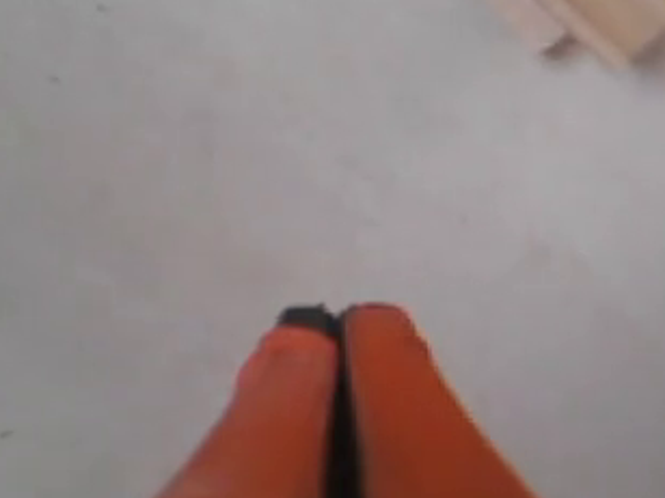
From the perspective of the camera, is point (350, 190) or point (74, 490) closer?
point (350, 190)

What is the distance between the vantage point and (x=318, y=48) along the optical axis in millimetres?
205

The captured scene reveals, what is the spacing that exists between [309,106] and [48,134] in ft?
0.181

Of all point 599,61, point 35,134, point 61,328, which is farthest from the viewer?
point 61,328

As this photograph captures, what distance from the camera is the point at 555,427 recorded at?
23.8 centimetres

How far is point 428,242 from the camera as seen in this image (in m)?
0.221

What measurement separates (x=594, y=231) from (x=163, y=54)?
94 mm

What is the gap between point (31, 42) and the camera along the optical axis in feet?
0.691

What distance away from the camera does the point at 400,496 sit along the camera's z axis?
82 mm

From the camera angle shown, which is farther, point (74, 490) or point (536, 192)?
point (74, 490)

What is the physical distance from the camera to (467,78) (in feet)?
0.671

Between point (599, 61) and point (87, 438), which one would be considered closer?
point (599, 61)

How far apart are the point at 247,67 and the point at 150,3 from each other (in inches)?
0.89

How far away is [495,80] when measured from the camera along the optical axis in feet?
0.669

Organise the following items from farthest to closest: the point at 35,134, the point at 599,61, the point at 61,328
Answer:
the point at 61,328 > the point at 35,134 > the point at 599,61

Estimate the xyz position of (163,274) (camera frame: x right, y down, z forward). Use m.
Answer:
(-0.036, 0.005, 0.232)

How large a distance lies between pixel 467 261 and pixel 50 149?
0.294 feet

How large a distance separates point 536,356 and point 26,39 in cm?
12.4

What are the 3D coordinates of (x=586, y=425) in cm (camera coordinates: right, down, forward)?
(5.5, 3.8, 23.7)

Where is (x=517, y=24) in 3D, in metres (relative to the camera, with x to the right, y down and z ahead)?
(0.035, -0.042, 0.197)

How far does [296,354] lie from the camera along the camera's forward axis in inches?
4.09

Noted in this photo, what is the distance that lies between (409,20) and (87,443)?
125mm

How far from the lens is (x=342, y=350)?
0.105 metres
